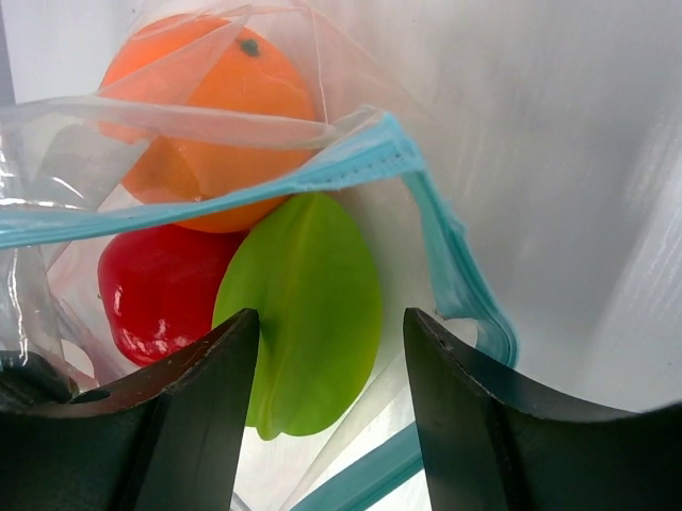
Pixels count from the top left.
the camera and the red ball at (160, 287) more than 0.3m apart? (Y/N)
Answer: N
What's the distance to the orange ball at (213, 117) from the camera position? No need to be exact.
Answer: 0.14m
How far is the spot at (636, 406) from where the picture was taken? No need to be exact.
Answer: 0.12m
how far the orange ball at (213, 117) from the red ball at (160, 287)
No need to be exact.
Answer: 0.06m
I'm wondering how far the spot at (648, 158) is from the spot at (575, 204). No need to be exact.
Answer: 0.02m
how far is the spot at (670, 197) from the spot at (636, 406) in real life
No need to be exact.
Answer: 0.06m
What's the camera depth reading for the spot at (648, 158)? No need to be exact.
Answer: 0.11m
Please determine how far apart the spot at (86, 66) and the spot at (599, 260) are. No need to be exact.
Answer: 0.36m
